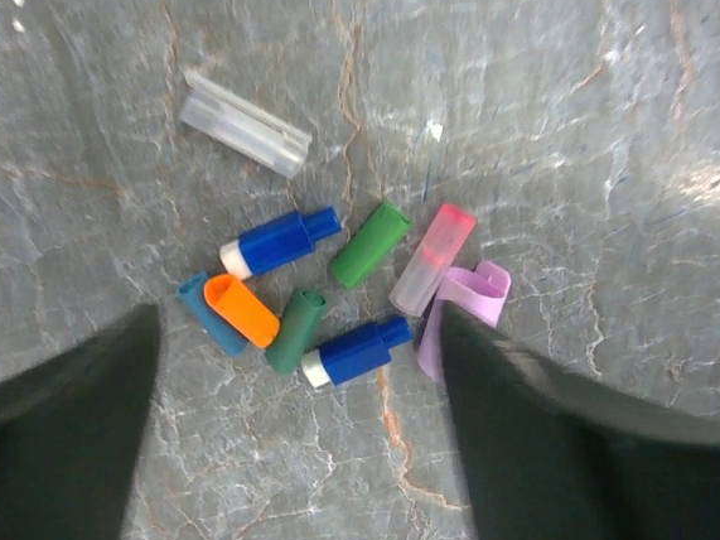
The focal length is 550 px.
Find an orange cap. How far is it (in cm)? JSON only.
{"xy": [231, 298], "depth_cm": 18.4}
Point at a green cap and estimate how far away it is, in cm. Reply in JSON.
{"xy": [383, 231], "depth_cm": 18.0}
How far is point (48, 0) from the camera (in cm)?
15.7
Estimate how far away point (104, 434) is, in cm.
10.4
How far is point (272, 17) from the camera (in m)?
0.162
